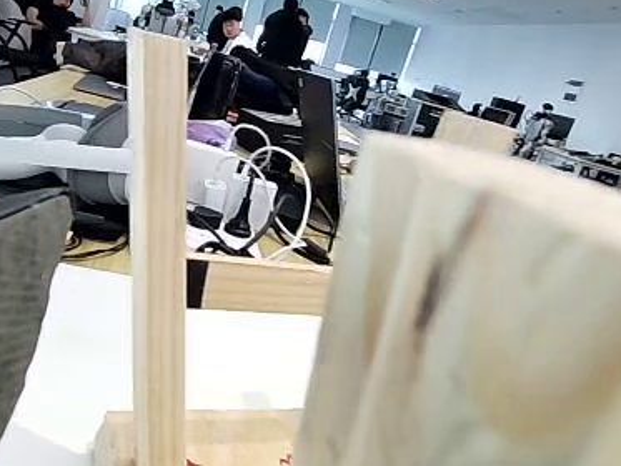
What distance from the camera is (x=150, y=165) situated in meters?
0.167

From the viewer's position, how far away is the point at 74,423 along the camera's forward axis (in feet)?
0.950

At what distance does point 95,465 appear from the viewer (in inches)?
10.06

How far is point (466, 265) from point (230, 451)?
0.852 feet

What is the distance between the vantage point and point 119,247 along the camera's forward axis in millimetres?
532

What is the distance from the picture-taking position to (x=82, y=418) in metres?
0.294

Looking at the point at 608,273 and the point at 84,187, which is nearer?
the point at 608,273

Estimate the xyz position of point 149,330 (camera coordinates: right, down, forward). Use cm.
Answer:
(-6.3, 3.8, 19.5)

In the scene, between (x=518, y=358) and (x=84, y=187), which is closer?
(x=518, y=358)

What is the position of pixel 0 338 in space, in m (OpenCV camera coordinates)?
(-0.045, 0.015, 0.070)

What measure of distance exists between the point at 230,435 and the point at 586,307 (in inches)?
10.69

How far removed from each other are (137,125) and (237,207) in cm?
44.0

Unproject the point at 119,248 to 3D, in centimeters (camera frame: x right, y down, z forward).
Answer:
(-20.7, 1.7, 52.8)

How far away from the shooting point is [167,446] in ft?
0.728

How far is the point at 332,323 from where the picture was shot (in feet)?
0.229

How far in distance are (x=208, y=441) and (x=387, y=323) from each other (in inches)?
9.81

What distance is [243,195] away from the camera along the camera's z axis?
60.4 centimetres

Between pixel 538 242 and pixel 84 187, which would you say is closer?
pixel 538 242

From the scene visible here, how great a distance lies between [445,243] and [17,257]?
0.061 meters

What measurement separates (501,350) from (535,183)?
1.6 cm

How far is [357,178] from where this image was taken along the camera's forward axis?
70 mm
